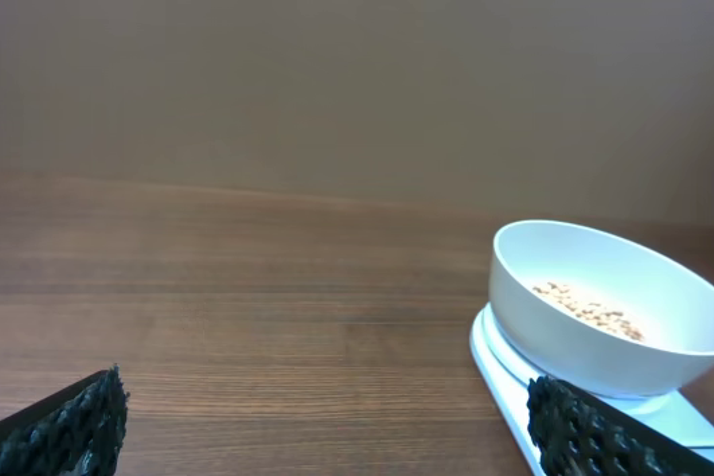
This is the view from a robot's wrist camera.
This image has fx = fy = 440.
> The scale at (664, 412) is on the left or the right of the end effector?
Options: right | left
right
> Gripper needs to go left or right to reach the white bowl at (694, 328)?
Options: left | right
right
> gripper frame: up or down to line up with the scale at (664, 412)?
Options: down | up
down
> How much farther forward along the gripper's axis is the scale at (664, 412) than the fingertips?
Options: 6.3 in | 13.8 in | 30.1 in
6.3 in
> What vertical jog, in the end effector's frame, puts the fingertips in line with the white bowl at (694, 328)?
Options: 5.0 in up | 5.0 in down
5.0 in down
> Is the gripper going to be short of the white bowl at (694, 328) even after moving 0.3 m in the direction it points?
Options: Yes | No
No
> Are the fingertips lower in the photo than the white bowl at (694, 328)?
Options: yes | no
yes
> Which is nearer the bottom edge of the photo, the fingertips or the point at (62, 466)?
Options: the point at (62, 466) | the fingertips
the point at (62, 466)
